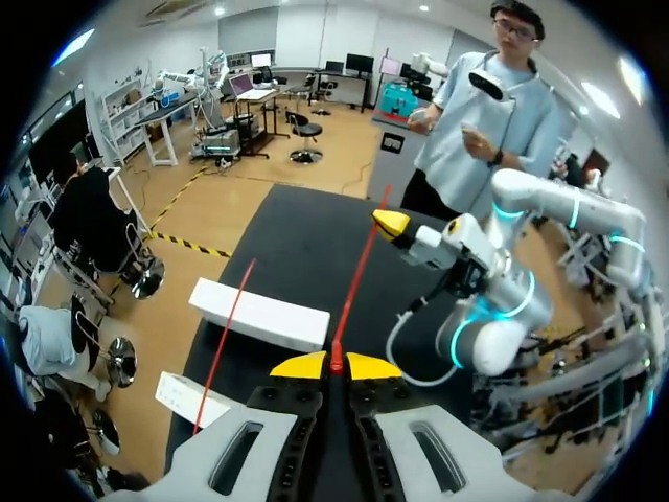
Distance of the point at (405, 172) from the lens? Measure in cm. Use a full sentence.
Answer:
The point at (405, 172) has a depth from the camera of 162.0 centimeters.
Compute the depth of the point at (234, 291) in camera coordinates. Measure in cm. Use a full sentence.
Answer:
The point at (234, 291) has a depth from the camera of 38.9 centimeters.
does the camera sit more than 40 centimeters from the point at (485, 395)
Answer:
yes
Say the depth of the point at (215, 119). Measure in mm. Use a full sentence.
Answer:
The camera is separated from the point at (215, 119) by 1969 millimeters.
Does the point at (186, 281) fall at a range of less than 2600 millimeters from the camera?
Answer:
yes
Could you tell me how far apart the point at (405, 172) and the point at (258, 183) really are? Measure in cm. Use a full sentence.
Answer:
The segment joining the point at (405, 172) and the point at (258, 183) has a length of 136.0 centimeters.
